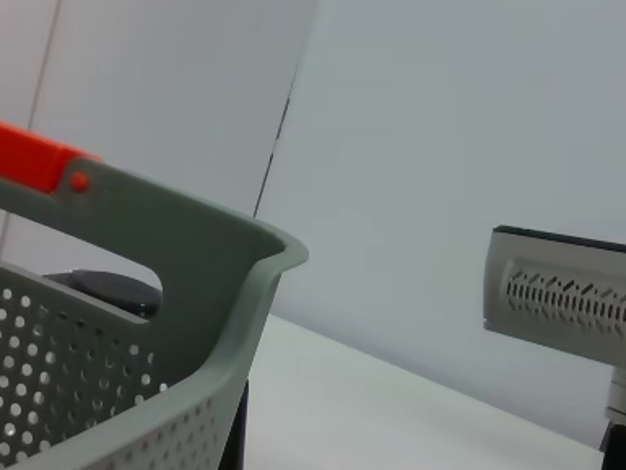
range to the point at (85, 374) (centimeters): 45
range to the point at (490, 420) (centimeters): 85
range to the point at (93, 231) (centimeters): 45
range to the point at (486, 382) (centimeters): 91
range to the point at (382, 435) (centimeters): 74
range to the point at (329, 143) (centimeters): 94
